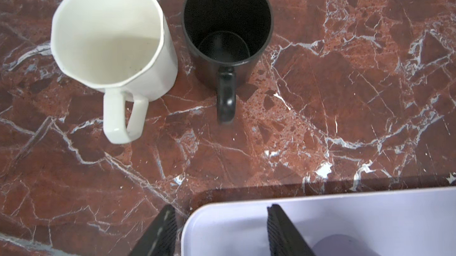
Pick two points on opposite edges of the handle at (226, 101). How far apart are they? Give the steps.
Real span ≈ 4.8 cm
Opposite edges: (226, 67), (226, 123)
Span in the image = 123 - 67 = 56 px
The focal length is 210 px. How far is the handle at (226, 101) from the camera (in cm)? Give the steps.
Depth = focal length · real span / span in the image = 210 · 4.8 / 56 = 18.0 cm
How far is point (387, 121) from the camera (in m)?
0.27
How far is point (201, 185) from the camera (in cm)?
24.6
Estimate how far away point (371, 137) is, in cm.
26.3
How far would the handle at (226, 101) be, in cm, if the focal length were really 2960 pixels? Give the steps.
Depth = focal length · real span / span in the image = 2960 · 4.8 / 56 = 253.7 cm
